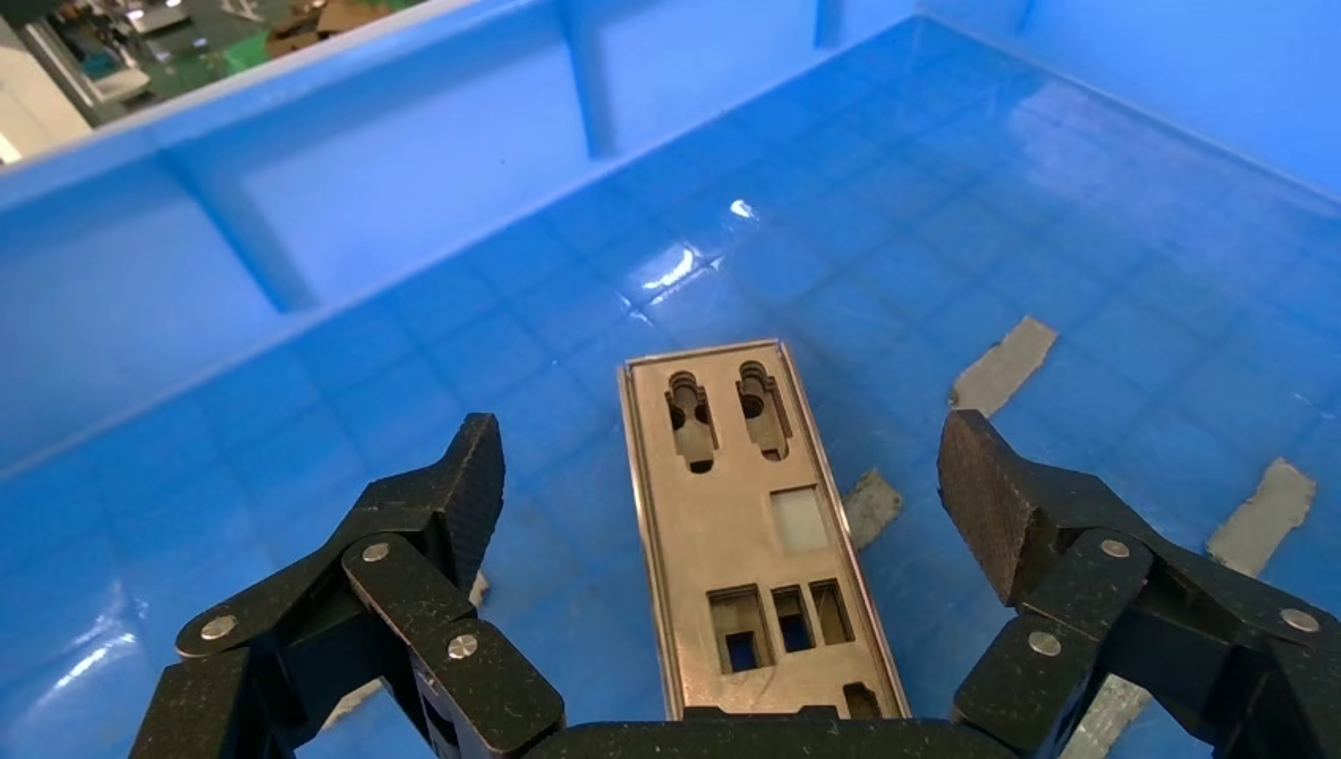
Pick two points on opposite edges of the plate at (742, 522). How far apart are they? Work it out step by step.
True size ≈ 4.6 cm
Opposite edges: (646, 555), (846, 525)
Size in pixels = √((846 − 646)² + (555 − 525)²) = 202 px
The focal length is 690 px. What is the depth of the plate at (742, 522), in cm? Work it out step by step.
Depth = focal length × true size ÷ size in pixels = 690 × 4.6 ÷ 202 = 15.7 cm
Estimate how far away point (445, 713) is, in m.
0.082
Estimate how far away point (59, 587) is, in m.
0.171
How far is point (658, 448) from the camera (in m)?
0.168
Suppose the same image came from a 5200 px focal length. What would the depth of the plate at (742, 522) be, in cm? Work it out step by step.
Depth = focal length × true size ÷ size in pixels = 5200 × 4.6 ÷ 202 = 118.4 cm
